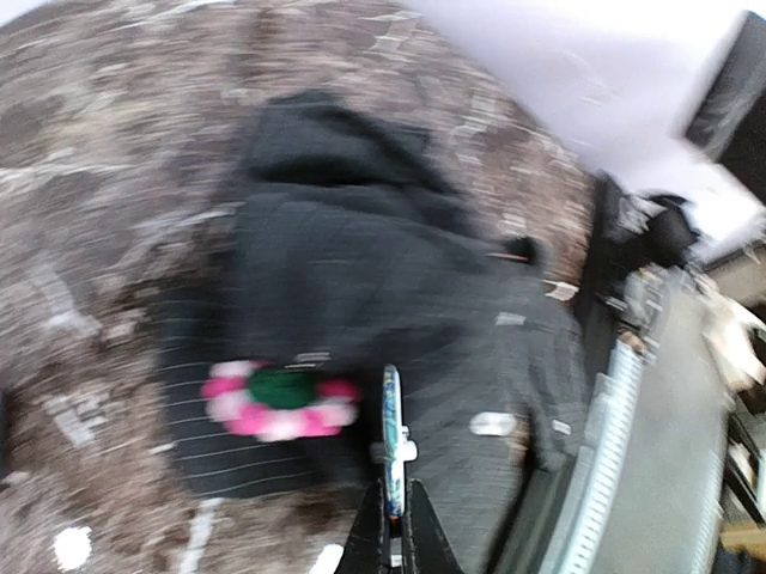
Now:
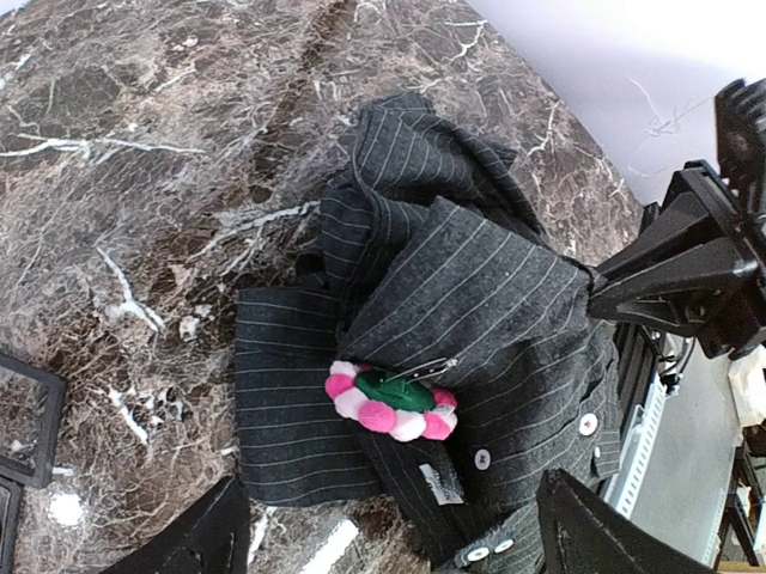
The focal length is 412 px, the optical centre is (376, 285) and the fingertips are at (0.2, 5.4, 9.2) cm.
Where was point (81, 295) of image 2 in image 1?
[27, 309]
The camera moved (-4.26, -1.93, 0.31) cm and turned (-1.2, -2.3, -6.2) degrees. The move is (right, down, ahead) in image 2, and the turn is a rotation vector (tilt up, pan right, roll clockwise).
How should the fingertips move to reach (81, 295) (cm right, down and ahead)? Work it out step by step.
Same point in image 1: (27, 309)
Lens distortion: too large to triangulate
Depth by eye ≈ 21.5 cm
Right of the camera ≈ -18.7 cm
Down from the camera ≈ 0.7 cm
From the fingertips = (right, down, depth) - fingertips = (-18.7, 0.7, 21.5) - (0.2, 5.4, 9.2) = (-18.9, -4.7, 12.3) cm
Is that point where the fingertips would close? no
